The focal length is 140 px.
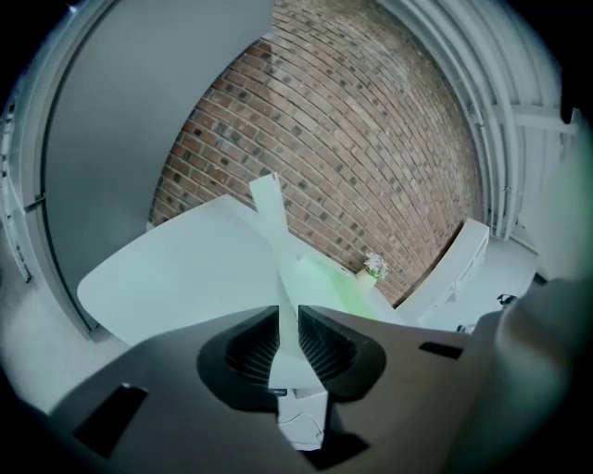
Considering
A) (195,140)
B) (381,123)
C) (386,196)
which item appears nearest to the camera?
(195,140)

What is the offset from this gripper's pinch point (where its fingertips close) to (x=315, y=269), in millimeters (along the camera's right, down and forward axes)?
(77, 69, 399)

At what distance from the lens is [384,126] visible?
1.783 feet

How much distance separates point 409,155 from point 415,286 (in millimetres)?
1275

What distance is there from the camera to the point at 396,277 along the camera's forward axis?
1.04 m

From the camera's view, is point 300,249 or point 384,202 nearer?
point 300,249

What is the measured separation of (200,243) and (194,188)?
484mm

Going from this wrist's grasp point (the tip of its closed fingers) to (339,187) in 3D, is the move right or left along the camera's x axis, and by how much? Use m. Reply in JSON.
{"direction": "right", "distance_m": 0.228}

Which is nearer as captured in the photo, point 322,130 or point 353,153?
point 322,130

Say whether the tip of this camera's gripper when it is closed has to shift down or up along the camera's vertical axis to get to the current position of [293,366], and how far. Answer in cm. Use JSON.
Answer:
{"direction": "down", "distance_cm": 13.3}

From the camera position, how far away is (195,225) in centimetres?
27.8

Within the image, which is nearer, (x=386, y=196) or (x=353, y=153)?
(x=353, y=153)

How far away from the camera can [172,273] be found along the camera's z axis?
0.538 ft

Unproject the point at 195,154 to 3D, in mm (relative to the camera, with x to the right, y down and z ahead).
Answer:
(-436, -375, 504)

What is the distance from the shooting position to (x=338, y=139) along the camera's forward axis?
22.14 inches

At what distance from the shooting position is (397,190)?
0.71m

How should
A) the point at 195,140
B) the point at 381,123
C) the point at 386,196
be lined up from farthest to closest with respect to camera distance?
the point at 386,196, the point at 381,123, the point at 195,140

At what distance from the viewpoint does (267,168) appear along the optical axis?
1.913 feet

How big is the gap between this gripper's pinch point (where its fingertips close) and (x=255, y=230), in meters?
0.40

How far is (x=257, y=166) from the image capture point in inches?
22.57

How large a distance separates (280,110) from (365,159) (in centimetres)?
47.1

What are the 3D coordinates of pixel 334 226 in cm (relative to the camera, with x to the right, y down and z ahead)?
(22.7, -5.8, 74.8)

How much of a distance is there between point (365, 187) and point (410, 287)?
1268 millimetres

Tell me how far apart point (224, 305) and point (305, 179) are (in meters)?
0.60

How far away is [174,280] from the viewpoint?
0.522ft

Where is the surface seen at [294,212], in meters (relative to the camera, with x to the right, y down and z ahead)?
(0.008, -0.122, 0.686)

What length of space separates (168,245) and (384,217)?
3.203 ft
